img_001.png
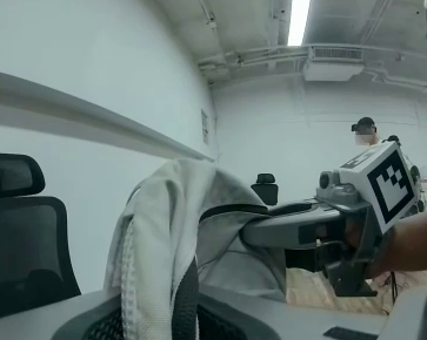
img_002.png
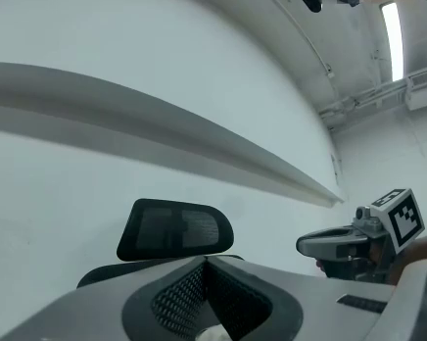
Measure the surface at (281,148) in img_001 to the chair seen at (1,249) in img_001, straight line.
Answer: 345cm
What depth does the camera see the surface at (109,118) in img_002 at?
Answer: 42cm
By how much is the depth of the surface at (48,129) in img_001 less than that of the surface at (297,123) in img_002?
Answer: 54cm
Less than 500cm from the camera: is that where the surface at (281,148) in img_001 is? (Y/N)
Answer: Y
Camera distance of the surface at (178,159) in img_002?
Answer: 56cm
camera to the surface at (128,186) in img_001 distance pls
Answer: 113cm
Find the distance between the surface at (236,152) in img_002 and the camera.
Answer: 72cm
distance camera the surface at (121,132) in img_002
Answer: 44cm
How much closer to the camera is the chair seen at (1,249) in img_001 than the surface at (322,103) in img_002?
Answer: 185cm
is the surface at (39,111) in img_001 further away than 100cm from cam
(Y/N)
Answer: N
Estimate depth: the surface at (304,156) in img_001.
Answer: 305cm
